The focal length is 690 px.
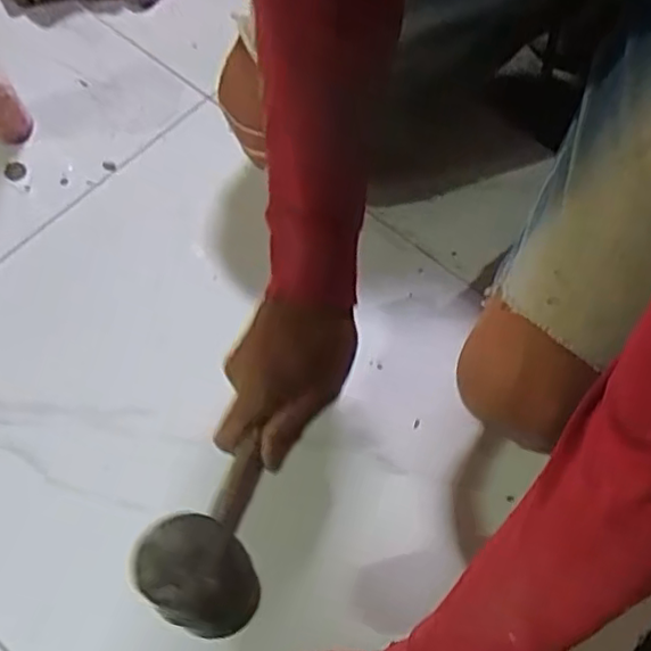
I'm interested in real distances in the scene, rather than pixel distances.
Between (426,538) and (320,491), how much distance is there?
8.8 centimetres

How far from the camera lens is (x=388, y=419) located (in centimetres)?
54.3

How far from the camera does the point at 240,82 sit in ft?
1.950

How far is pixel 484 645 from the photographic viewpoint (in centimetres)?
32.1

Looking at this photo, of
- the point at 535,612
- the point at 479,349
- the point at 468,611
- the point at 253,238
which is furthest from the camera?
the point at 253,238

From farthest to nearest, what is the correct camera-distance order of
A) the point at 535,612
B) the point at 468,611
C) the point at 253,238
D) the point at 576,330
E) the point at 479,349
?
1. the point at 253,238
2. the point at 479,349
3. the point at 576,330
4. the point at 468,611
5. the point at 535,612

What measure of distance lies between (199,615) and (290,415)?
13.6 cm

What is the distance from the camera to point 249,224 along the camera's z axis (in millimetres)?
651

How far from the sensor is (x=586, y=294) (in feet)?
1.354

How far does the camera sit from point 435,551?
1.595ft

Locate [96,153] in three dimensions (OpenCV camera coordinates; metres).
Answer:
(-0.198, -0.147, 0.706)

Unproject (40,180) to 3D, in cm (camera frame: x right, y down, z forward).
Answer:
(-24.4, -12.0, 70.2)

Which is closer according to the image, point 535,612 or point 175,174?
point 535,612

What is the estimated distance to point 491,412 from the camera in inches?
17.26

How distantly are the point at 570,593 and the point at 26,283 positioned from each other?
538 millimetres

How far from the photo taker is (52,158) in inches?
27.95

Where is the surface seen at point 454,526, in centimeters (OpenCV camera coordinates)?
(9.7, 15.1, 49.3)

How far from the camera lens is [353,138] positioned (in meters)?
0.450

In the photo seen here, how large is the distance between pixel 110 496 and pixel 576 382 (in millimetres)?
376

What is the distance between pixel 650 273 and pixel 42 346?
0.481 metres

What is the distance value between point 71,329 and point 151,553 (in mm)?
300

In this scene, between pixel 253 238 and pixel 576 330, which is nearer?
pixel 576 330

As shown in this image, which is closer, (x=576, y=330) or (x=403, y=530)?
(x=576, y=330)
